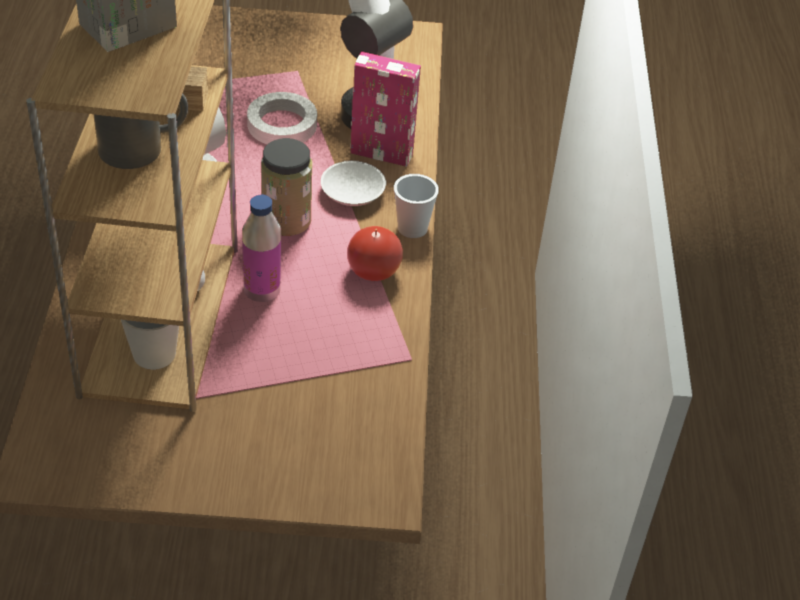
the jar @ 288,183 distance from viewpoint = 1.94m
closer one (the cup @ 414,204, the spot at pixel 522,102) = the cup @ 414,204
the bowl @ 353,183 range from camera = 2.11m
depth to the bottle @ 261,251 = 1.85m
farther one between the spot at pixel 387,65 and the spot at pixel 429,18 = the spot at pixel 429,18
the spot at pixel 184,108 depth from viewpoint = 1.62m
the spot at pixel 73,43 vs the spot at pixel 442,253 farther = the spot at pixel 442,253
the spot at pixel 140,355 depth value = 1.79m
